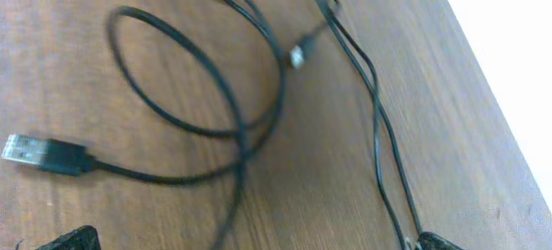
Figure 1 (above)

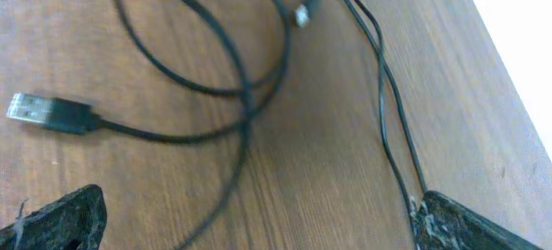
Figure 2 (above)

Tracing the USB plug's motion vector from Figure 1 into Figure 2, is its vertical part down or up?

up

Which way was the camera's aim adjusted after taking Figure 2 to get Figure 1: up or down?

up

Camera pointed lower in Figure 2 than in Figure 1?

yes

